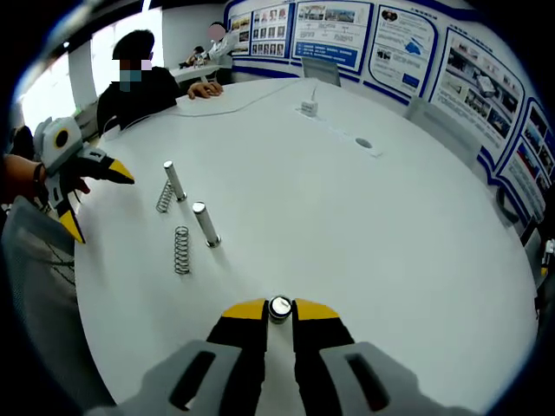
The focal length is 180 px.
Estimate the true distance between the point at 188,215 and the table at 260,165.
Straight line: 13.3 centimetres.
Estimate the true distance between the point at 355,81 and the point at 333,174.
Straight line: 219.2 centimetres.
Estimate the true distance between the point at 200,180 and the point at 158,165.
Straight line: 11.0 centimetres.
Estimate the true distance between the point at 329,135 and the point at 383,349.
Straight line: 39.1 centimetres.
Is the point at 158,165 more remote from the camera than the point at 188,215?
Yes
